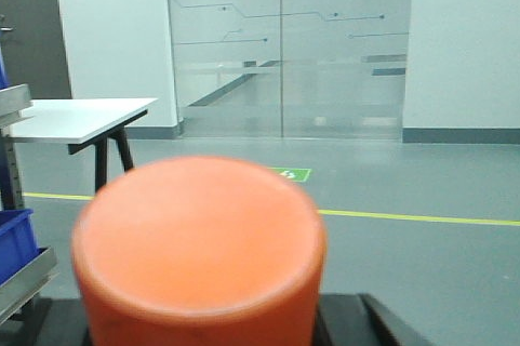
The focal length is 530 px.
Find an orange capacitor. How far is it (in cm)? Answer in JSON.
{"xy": [199, 258], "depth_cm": 8.1}
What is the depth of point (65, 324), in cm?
10.0
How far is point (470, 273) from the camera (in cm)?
229.6
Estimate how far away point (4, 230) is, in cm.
143.6
